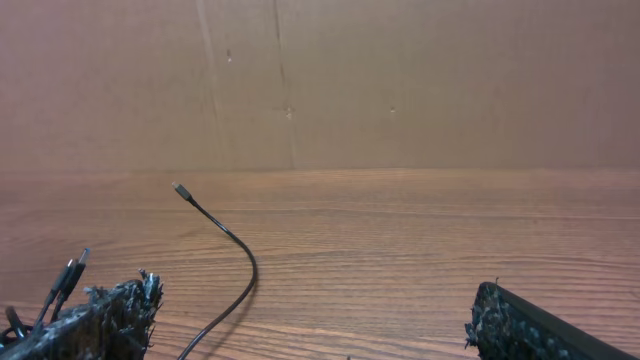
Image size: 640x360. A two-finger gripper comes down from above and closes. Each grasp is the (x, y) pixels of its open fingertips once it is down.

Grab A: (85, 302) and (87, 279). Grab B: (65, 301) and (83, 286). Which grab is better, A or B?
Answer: A

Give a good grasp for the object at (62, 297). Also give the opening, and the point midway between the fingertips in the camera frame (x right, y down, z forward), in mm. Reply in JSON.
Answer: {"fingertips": [[21, 311], [120, 280]], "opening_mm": 80, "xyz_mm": [-231, 110, 304]}

